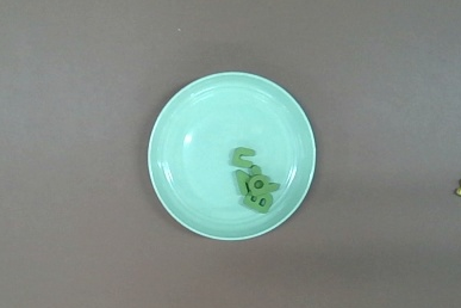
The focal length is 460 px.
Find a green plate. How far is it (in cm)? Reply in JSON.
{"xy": [226, 111], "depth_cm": 56.3}
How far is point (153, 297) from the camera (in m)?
0.608
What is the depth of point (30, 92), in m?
0.568
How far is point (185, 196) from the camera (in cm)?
57.8
